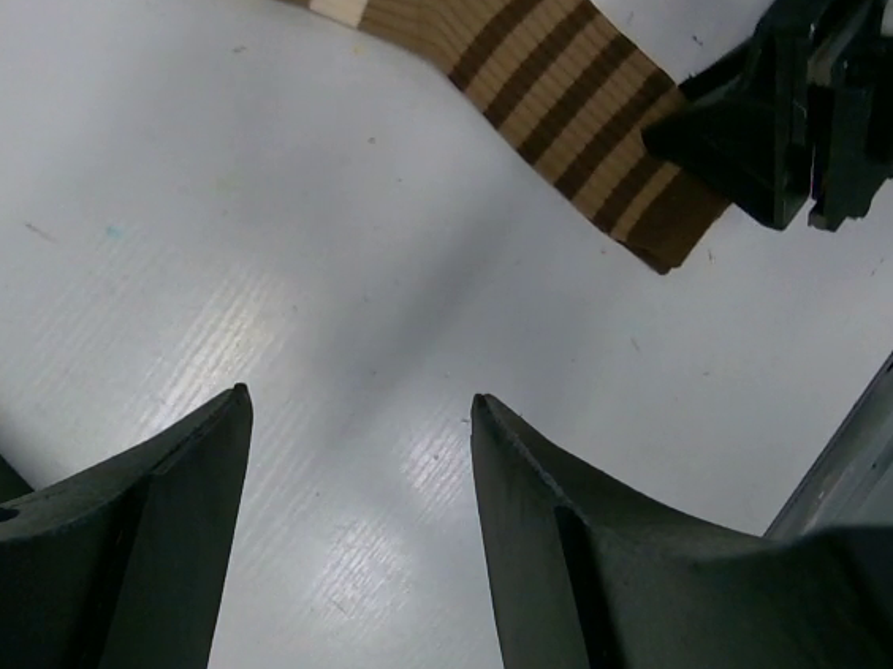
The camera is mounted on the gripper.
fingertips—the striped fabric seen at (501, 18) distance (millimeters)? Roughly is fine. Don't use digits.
two hundred twenty-six millimetres

